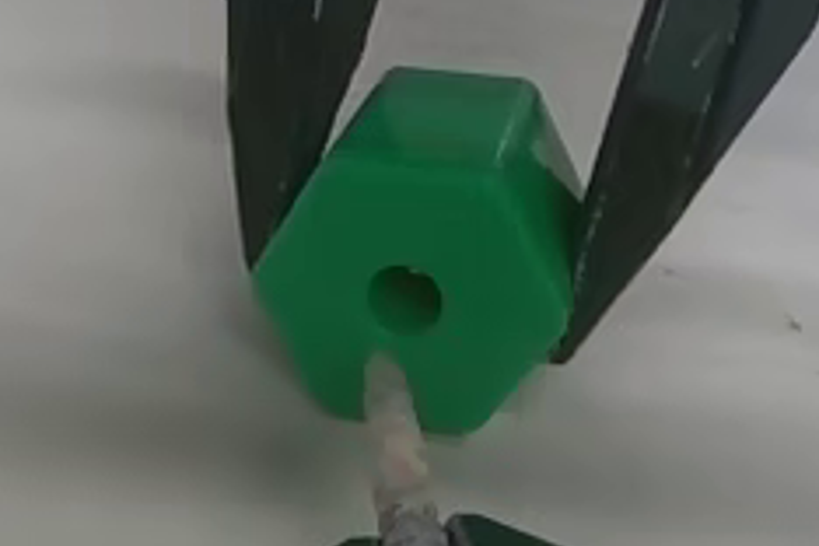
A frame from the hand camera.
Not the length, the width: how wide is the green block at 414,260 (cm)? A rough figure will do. 3
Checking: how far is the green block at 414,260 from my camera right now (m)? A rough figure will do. 0.13
